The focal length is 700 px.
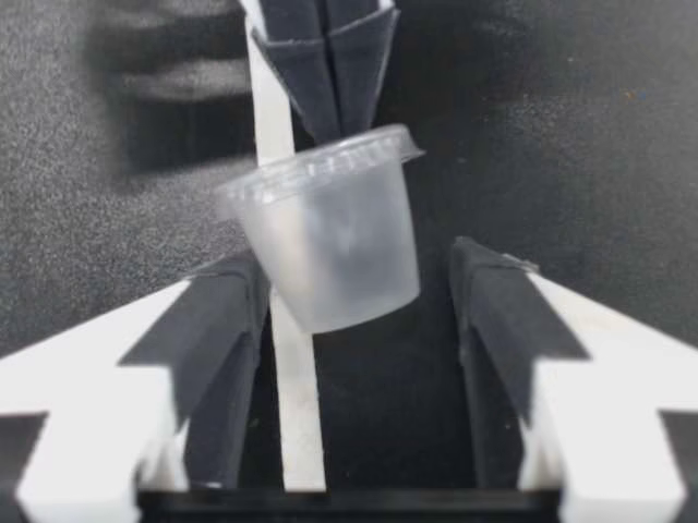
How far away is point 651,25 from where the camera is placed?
168 mm

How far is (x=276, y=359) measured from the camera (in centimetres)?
15.4

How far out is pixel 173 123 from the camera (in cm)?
16.9

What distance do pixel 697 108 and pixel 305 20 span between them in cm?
9.9

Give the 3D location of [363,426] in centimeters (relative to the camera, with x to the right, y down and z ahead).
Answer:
(0.4, 3.4, 15.1)

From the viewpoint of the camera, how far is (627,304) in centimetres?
15.3

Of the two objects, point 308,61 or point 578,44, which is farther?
point 578,44

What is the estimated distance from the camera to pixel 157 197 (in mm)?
165

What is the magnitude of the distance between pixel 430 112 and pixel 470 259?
0.204 ft

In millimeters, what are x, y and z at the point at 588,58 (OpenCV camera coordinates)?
(58, -51, 167)

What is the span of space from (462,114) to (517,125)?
0.01 metres

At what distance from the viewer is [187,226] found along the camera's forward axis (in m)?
0.16

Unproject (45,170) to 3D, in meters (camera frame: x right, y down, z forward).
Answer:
(-0.073, -0.025, 0.168)

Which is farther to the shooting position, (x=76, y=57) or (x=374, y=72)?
(x=76, y=57)

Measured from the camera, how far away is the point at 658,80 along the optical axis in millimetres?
164

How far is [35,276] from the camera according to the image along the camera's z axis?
0.16 metres

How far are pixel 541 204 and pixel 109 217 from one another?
10.1 centimetres

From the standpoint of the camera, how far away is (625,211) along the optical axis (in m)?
0.16

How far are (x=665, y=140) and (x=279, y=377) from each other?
10.4 centimetres

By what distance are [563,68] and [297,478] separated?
114 millimetres

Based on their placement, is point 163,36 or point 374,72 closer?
point 374,72
